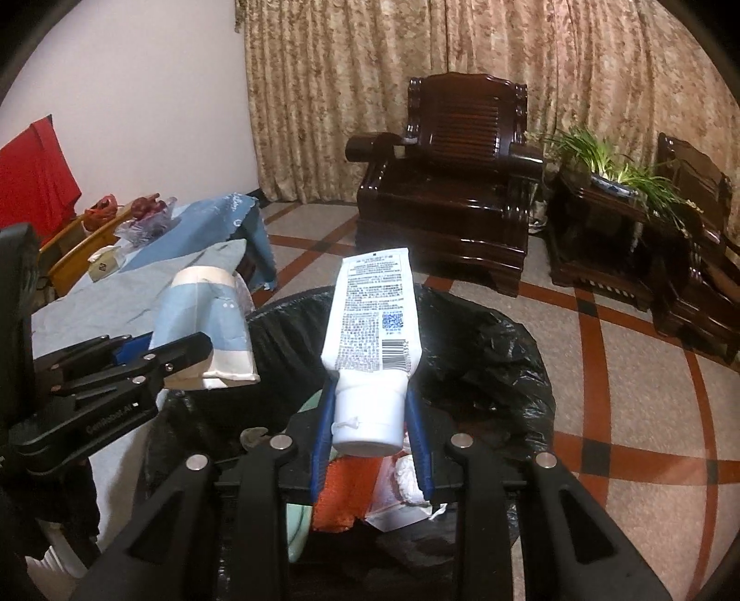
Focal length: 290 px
Query: point <345, 365> vs the black bag at <486, 352>, which is further away
Result: the black bag at <486, 352>
Query: Not the pixel distance, the real one: how far is point <184, 159> from the dark wooden armchair at <453, 185>? A rough figure will do. Write numbers in words.
Result: seventy-six inches
Query: Seen from the camera, which is farther off, point <549, 441> or the blue cloth at <222, 221>?
Result: the blue cloth at <222, 221>
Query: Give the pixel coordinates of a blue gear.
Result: blue gear not found
Query: Point <253, 175>: more than 200 inches from the lens or not?
Result: no
Query: In terms of depth, which comes first from the camera: point <158, 344> or point <511, 211>?
Result: point <158, 344>
